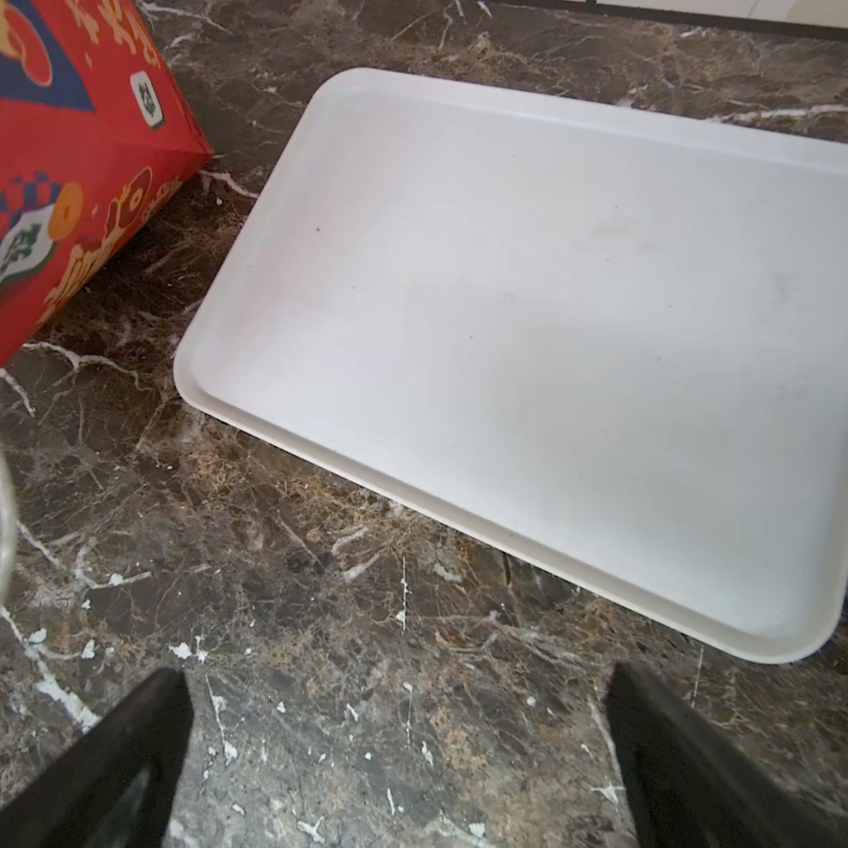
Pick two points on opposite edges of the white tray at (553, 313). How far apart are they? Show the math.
Actual span ≈ 27.4 cm
Edges: (495, 546), (584, 102)
Span in the image = √((584 - 495)² + (546 - 102)²) = 453 px
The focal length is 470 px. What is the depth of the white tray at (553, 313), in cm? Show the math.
Distance from the camera = focal length · actual span / span in the image = 470 · 27.4 / 453 = 28.4 cm
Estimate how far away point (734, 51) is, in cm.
31.5
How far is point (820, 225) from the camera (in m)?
0.264
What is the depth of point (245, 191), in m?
0.366
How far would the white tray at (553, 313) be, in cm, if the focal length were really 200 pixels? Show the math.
Distance from the camera = focal length · actual span / span in the image = 200 · 27.4 / 453 = 12.1 cm
